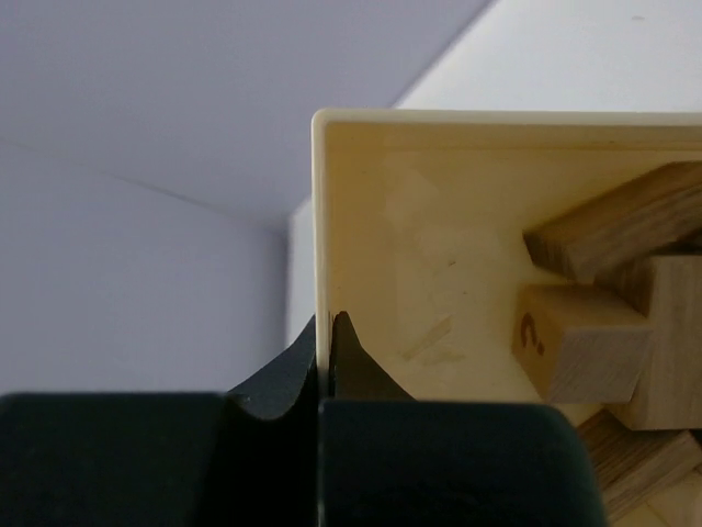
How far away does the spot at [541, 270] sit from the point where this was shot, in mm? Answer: 173
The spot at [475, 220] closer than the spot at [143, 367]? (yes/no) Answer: Yes.
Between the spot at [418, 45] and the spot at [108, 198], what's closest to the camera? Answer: spot at [418, 45]
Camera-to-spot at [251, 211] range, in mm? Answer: 683
